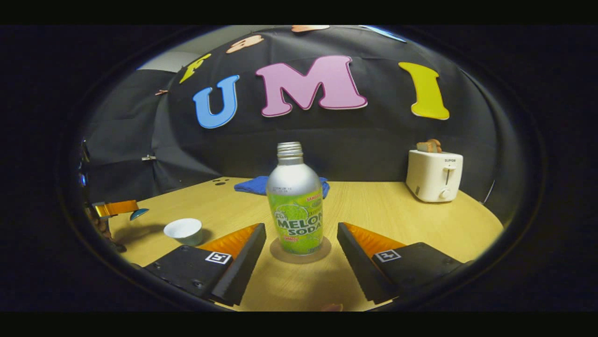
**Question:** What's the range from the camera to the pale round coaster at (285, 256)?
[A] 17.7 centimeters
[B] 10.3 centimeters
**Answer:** [A]

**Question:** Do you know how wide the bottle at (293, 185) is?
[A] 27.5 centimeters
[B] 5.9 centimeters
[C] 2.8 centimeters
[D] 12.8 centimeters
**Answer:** [B]

